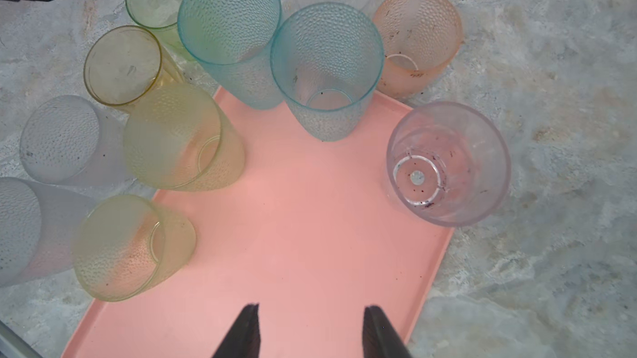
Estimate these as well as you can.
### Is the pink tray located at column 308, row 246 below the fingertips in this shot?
no

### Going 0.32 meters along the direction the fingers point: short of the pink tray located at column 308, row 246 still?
no

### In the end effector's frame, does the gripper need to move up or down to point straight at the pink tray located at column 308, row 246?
down

